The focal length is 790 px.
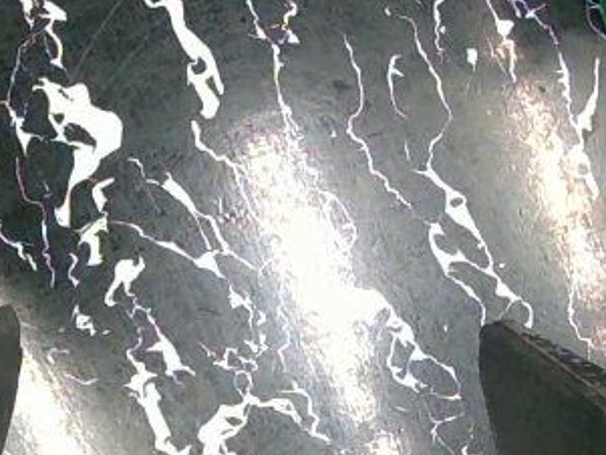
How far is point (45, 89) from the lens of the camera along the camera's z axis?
307mm

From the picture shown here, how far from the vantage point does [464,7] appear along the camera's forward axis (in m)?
0.355

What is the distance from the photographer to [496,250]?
0.368m

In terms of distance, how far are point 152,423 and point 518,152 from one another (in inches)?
8.05

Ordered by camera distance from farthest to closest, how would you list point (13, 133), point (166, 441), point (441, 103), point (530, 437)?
point (441, 103)
point (166, 441)
point (13, 133)
point (530, 437)

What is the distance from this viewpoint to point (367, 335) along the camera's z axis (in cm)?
35.2

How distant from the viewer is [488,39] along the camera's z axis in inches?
14.16

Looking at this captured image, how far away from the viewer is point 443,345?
36.3 centimetres

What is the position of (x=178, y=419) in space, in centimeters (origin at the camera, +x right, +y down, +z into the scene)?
(-5.3, 8.2, 33.0)

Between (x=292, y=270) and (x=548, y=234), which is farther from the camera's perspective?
(x=548, y=234)

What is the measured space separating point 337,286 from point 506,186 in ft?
0.304

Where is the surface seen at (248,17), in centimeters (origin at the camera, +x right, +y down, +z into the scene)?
(-2.3, -8.8, 32.8)

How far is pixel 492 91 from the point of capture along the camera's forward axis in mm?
362

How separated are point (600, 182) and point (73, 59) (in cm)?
24.8

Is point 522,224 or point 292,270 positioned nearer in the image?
point 292,270

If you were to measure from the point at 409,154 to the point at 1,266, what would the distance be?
180 mm

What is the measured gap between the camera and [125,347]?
12.68 inches

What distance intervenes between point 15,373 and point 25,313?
0.179 m

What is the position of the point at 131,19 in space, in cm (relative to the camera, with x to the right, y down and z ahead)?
(-6.9, -8.4, 31.5)

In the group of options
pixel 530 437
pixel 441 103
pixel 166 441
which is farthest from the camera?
pixel 441 103

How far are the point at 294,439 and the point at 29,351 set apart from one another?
0.121m

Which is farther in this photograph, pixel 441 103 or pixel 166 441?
pixel 441 103

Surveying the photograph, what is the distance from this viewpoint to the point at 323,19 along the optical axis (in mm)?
337
